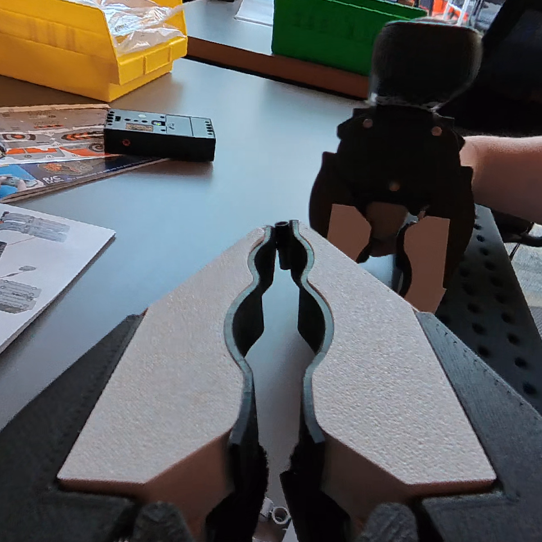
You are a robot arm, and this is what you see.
[INFO] sensor-to-surface at (526, 323) distance: 304 millimetres
[INFO] which farther the surface at (535, 65) or the surface at (339, 369): the surface at (535, 65)
[INFO] the surface at (64, 437) z-depth: 72 millimetres
[INFO] the surface at (46, 266) depth estimate: 302 millimetres
[INFO] the surface at (490, 495) camera distance: 62 millimetres
